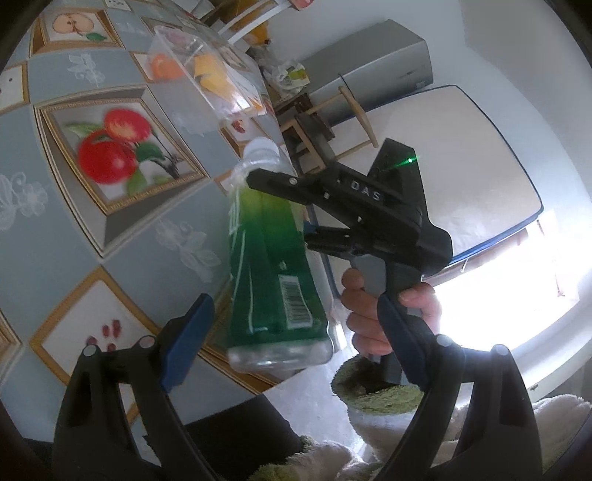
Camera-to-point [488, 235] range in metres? 1.183
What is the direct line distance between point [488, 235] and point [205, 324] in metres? 1.749
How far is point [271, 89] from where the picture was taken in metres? 1.410
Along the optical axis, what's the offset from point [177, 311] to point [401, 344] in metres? -0.038
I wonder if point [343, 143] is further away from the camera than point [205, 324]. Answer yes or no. yes
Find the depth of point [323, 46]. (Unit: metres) 1.683
